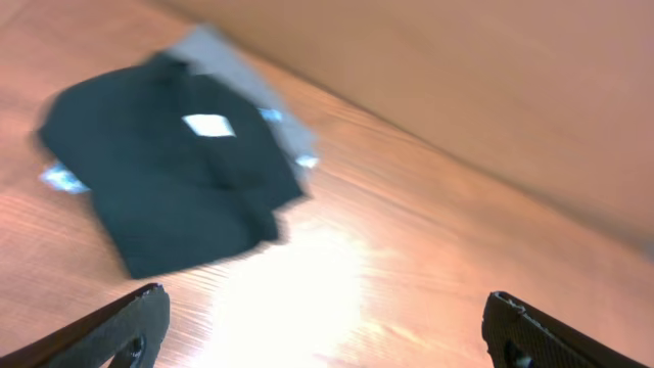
[request] How much left-right adjustment before the fingers are lined up with the white tag @ (209,126)? In inches, please. Just the number. Count left as positive.
[reply] 4.9
[request] How far in front of the end effector tip, along its axis, is the white tag @ (209,126)? In inches, please. Just the number.
[reply] 10.6
